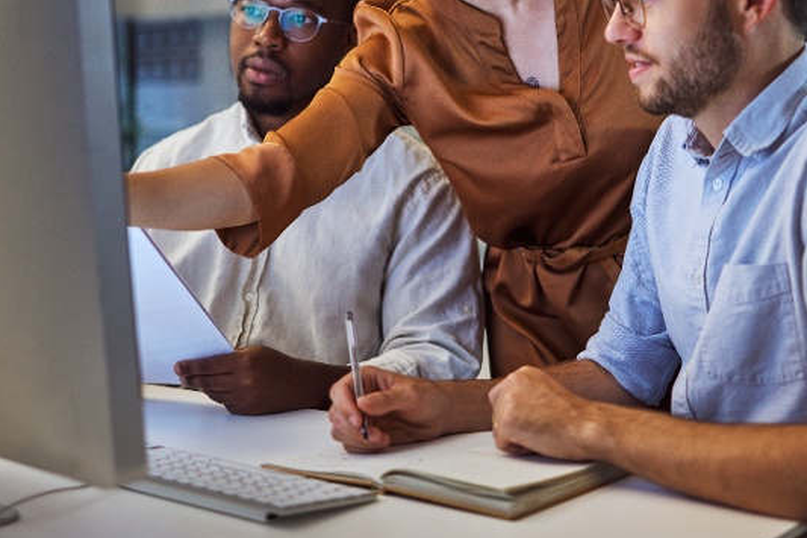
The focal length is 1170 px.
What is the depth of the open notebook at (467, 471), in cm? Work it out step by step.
Edge pixels: (264, 464), (625, 476)
Physical size ≈ 37.3 cm
Size in pixels = √((625 − 264)² + (476 − 464)²) = 361 px
Depth = focal length × physical size ÷ size in pixels = 1170 × 37.3 ÷ 361 = 120.9 cm
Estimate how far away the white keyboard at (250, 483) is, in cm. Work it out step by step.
Edge pixels: (147, 453), (372, 502)
Physical size ≈ 22.9 cm
Size in pixels = √((372 − 147)² + (502 − 453)²) = 230 px
Depth = focal length × physical size ÷ size in pixels = 1170 × 22.9 ÷ 230 = 116.5 cm
